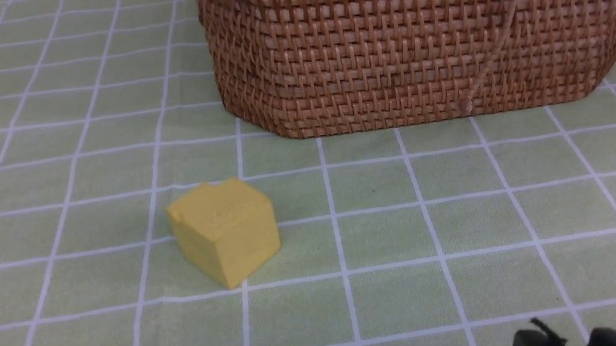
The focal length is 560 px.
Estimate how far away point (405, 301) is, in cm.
25.3
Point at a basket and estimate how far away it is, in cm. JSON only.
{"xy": [333, 66], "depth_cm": 30.8}
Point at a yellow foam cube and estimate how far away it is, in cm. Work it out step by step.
Location: (223, 223)
Endpoints: (193, 189), (260, 266)
Apparent span = √((260 − 193)² + (266 − 189)²) = 102 px
True span ≈ 4.8 cm
Distance = focal length × true span ÷ apparent span = 560 × 4.8 ÷ 102 = 26.4 cm
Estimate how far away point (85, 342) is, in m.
0.247
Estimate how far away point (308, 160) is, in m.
0.324
